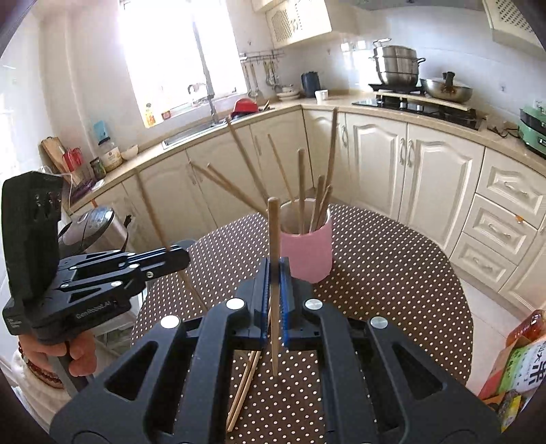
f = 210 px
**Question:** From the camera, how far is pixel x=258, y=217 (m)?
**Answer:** Close to 0.475m.

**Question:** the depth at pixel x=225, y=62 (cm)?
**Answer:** That's 143.5cm.

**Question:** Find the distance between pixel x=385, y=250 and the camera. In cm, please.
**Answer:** Somewhere near 32.1cm.

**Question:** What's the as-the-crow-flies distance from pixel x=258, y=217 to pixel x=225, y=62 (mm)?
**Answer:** The distance is about 1655mm.

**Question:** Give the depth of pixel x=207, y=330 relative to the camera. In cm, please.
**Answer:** 6.3cm, roughly.

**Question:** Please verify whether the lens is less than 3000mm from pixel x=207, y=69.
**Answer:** yes

